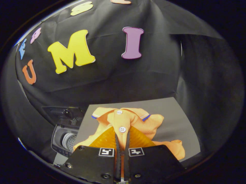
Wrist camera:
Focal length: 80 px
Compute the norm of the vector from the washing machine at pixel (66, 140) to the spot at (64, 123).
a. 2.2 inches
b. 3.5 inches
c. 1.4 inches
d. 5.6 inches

d

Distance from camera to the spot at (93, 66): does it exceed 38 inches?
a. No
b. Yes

a

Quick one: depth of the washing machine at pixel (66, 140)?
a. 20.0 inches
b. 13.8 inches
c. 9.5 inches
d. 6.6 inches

b

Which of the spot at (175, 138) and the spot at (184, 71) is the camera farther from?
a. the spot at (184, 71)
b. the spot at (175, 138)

a

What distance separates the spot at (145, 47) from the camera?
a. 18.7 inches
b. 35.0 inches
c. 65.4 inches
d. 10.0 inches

a

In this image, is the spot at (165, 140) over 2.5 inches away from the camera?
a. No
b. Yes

b

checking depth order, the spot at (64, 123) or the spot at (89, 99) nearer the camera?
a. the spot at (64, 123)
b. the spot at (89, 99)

a

